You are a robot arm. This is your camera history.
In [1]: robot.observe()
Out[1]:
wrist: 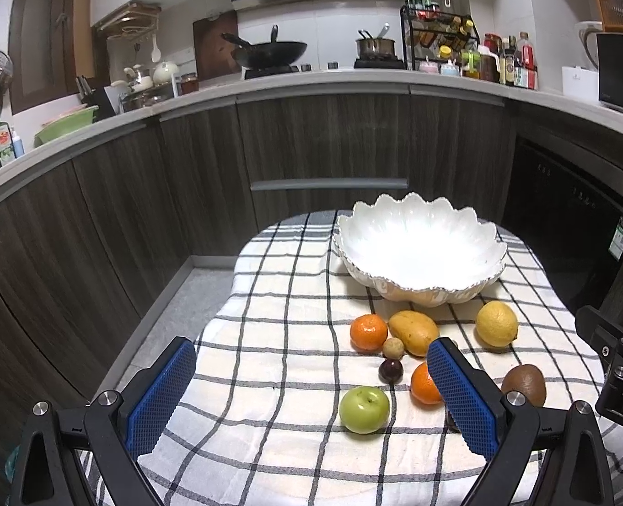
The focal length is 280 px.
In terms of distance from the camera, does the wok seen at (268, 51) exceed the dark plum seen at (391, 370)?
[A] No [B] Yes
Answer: B
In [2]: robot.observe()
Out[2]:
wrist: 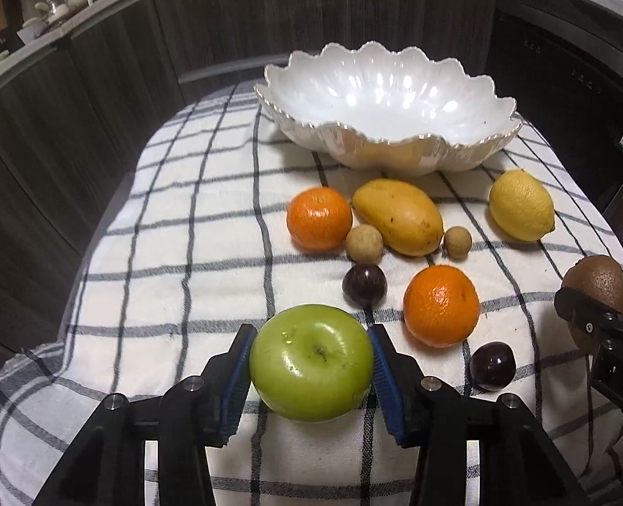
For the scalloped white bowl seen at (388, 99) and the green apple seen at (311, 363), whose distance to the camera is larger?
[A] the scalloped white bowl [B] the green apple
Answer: A
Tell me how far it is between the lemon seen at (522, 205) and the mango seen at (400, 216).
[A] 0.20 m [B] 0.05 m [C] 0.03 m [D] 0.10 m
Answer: D
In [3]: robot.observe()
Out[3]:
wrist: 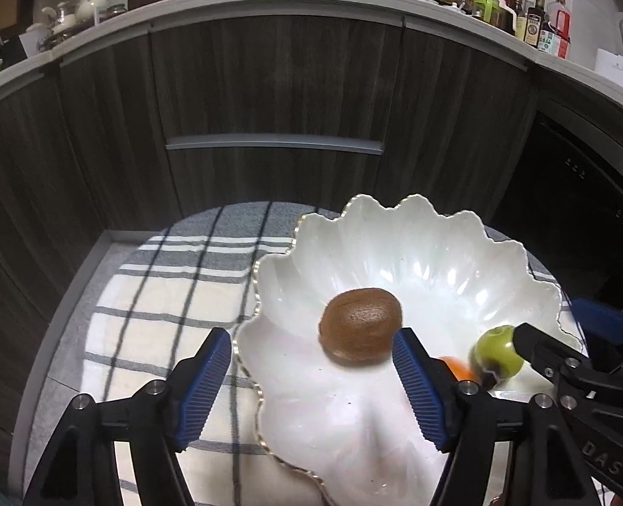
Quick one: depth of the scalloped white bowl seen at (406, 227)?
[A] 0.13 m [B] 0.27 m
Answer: B
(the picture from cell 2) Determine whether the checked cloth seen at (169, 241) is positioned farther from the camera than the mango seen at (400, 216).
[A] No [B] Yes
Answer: B
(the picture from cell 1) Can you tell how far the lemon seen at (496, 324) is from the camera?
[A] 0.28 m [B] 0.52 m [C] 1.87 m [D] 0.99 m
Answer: A
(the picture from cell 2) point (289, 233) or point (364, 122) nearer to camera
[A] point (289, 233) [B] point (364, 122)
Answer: A
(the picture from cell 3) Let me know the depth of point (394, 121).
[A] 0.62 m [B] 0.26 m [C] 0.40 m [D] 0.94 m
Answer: A
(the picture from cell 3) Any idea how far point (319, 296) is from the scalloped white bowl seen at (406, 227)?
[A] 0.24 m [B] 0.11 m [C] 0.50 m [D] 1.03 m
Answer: B
